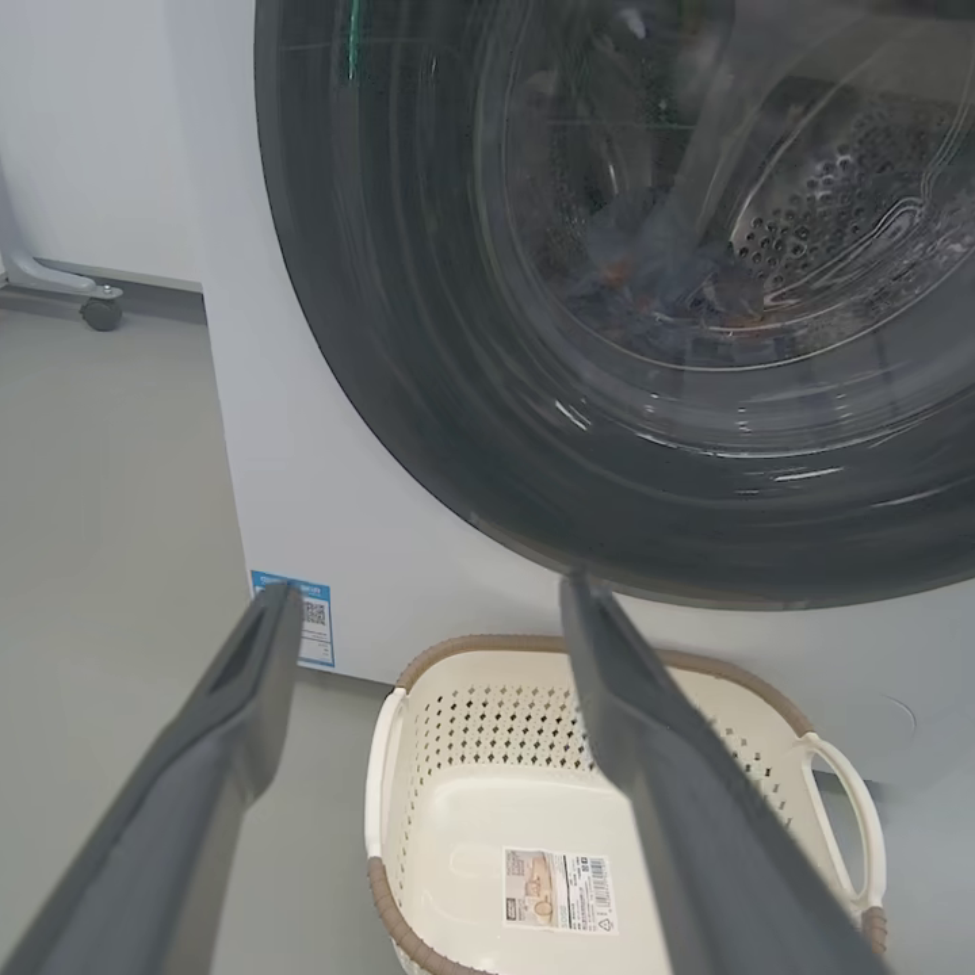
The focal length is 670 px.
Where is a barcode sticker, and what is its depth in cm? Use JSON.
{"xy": [558, 889], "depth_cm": 47.6}
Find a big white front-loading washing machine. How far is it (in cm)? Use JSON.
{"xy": [871, 316], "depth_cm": 35.8}
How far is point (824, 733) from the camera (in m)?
0.51
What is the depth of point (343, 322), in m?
0.35
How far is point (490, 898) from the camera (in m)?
0.47
